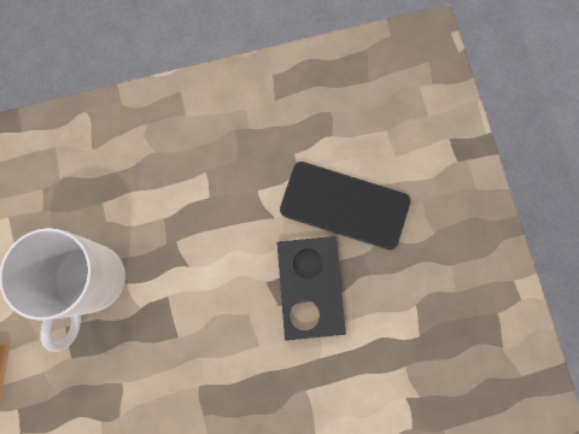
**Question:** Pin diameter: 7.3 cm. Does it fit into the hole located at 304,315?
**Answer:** No

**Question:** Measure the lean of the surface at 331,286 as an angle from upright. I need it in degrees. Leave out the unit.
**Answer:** 90

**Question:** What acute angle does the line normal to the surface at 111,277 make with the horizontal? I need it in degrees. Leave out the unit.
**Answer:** 3

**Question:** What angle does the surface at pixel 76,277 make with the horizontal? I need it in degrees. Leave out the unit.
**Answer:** 0

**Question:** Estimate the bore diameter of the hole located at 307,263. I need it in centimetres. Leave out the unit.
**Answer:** 3.7

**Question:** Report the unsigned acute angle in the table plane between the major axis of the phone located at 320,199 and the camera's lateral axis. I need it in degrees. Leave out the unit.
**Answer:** 18

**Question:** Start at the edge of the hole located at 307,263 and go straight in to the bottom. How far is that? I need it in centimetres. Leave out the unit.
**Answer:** 1.2

